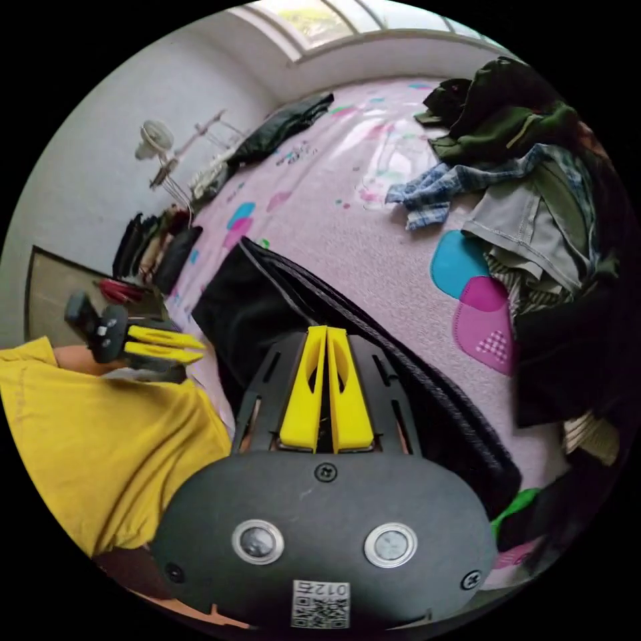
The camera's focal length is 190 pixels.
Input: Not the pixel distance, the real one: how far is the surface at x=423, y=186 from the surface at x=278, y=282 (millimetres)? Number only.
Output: 350
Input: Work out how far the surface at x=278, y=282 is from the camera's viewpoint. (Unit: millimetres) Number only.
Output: 327
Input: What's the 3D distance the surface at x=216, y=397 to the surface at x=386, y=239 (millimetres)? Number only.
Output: 560
